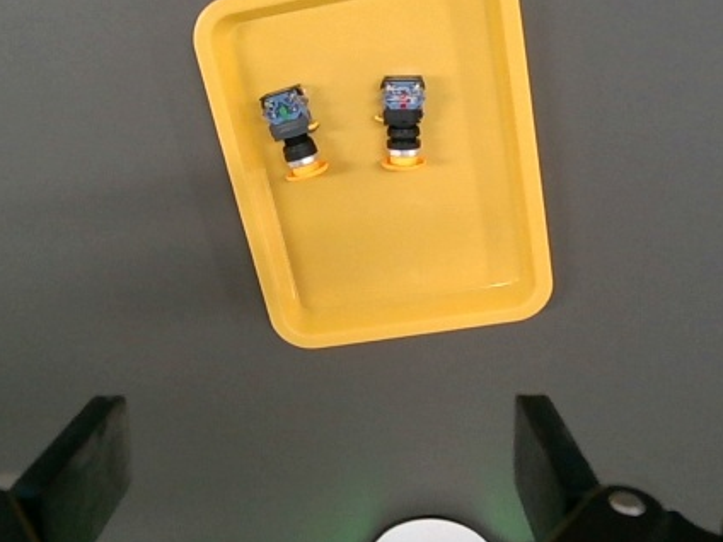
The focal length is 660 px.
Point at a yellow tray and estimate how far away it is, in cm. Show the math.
Position in the image: (369, 253)
Edge pixels: (231, 177), (532, 127)
Size in pixels = √((532 - 231)² + (177 - 127)²) = 305 px
Actual size ≈ 26.4 cm
Distance from the camera = focal length · actual size / size in pixels = 660 · 26.4 / 305 = 57.1 cm
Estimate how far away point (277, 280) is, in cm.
62.6
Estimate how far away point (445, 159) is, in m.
0.593
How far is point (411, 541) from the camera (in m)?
0.706
